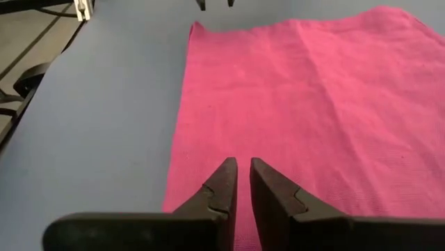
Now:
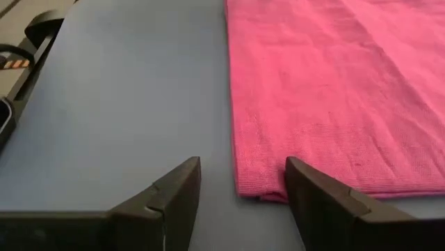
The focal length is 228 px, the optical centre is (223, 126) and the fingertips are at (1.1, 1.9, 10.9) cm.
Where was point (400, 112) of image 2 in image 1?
[330, 160]
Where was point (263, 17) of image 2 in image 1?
[220, 59]
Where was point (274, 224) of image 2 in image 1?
out of view
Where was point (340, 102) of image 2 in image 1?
[276, 150]
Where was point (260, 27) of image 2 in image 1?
[214, 70]
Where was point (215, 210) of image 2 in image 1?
out of view
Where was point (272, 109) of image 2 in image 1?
[209, 160]
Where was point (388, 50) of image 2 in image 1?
[331, 89]
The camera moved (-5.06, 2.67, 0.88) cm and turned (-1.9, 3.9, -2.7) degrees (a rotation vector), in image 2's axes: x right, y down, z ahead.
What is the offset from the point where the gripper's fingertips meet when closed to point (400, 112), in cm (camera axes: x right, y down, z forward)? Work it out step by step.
Same point in image 1: (330, 160)
Lens distortion: small
With the camera's turn undone = (330, 160) rotated by (1.9, -3.9, 2.7) degrees = (310, 156)
Disparity in x = 310 - 400 = -90 px
Pixels from centre = 310 - 223 = 87 px
Depth = (focal length * move right - pixels from centre * move ahead) / disparity = (228 * (-5.06) - 87 * 0.88) / (-90) = (-1153.68 - 76.56) / (-90) = -1230.24 / (-90) = 13.7 cm
Right of the camera ~ 10.8 cm
Down from the camera ~ -0.9 cm
From the fingertips = (right, down, depth) - fingertips = (10.8, -0.9, 13.7) - (1.1, 1.9, 10.9) = (9.7, -2.8, 2.8) cm
Between the fingers? no
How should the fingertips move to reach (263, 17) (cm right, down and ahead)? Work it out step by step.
Same point in image 1: (220, 59)
Lens distortion: small
With the camera's turn undone = (220, 59) rotated by (1.9, -3.9, 2.7) degrees = (208, 50)
Disparity in x = 208 - 263 = -55 px
Pixels from centre = 208 - 223 = -15 px
Depth = (focal length * move right - pixels from centre * move ahead) / disparity = (228 * (-5.06) - (-15) * 0.88) / (-55) = (-1153.68 - (-13.2)) / (-55) = -1140.48 / (-55) = 20.7 cm
Right of the camera = (x - centre x) * depth / focal length = (263 - 223) * 20.7 / 228 = 3.6 cm
Down from the camera = (y - centre y) * depth / focal length = (17 - 126) * 20.7 / 228 = -9.9 cm
From the fingertips = (right, down, depth) - fingertips = (3.6, -9.9, 20.7) - (1.1, 1.9, 10.9) = (2.5, -11.8, 9.8) cm
Between the fingers? no
